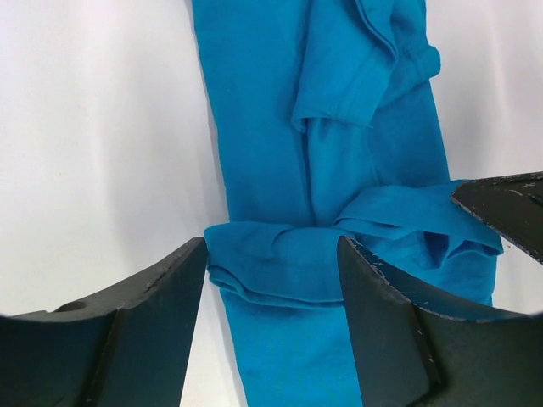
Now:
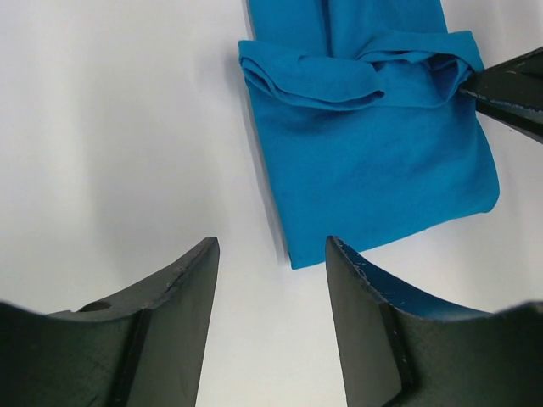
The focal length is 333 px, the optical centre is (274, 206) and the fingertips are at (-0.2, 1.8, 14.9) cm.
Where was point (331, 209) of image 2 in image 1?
[303, 387]
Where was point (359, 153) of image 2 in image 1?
[338, 326]
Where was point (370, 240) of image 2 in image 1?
out of view
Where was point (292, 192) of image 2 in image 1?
[258, 370]
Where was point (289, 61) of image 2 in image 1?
[262, 244]
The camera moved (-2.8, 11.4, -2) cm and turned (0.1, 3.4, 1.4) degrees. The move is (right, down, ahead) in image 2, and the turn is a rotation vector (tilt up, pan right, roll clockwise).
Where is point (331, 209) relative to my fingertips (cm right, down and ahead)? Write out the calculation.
Same point in image 1: (303, 387)
Lens distortion: small
Without the rotation = (303, 387) rotated by (-0.1, -3.4, -1.4) degrees = (288, 387)
Disparity in y = 387 - 209 = 178 px
Pixels from centre = 387 - 206 = 181 px
Depth = (focal length · move down - pixels from centre · move ahead) / disparity = (333 · 11.4 - 181 · (-2)) / 178 = (3796.2 - (-362)) / 178 = 4158.2 / 178 = 23.4 cm
Right of the camera = (x - centre x) · depth / focal length = (331 - 274) · 23.4 / 333 = 4.0 cm
Down from the camera = (y - centre y) · depth / focal length = (209 - 206) · 23.4 / 333 = 0.2 cm
From the fingertips = (right, down, depth) - fingertips = (4.0, 0.2, 23.4) - (-0.2, 1.8, 14.9) = (4.2, -1.6, 8.5) cm
Between the fingers? no
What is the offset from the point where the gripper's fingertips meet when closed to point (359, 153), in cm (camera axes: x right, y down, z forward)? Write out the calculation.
Same point in image 1: (338, 326)
Lens distortion: small
Without the rotation = (338, 326) rotated by (-0.1, -3.4, -1.4) degrees = (321, 324)
Disparity in y = 324 - 153 = 171 px
Pixels from centre = 324 - 206 = 118 px
Depth = (focal length · move down - pixels from centre · move ahead) / disparity = (333 · 11.4 - 118 · (-2)) / 171 = (3796.2 - (-236)) / 171 = 4032.2 / 171 = 23.6 cm
Right of the camera = (x - centre x) · depth / focal length = (359 - 274) · 23.6 / 333 = 6.0 cm
Down from the camera = (y - centre y) · depth / focal length = (153 - 206) · 23.6 / 333 = -3.8 cm
From the fingertips = (right, down, depth) - fingertips = (6.0, -3.8, 23.6) - (-0.2, 1.8, 14.9) = (6.2, -5.6, 8.7) cm
Between the fingers? no
